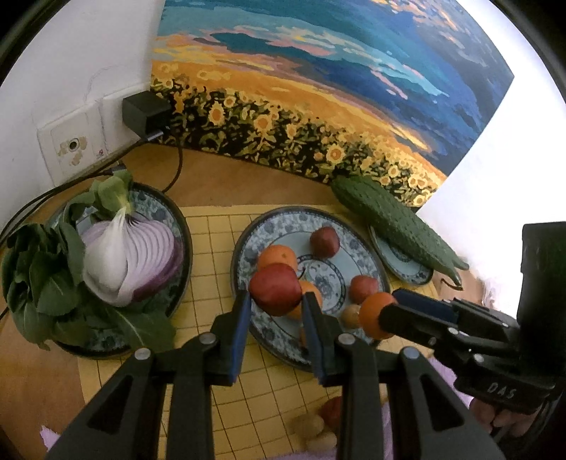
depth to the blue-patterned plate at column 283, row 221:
23.1 centimetres.
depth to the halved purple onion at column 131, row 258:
12.0 centimetres.
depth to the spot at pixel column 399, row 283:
25.6 centimetres.
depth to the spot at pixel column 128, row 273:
11.3 centimetres.
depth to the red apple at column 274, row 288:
11.2 centimetres.
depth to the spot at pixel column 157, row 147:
26.4 centimetres.
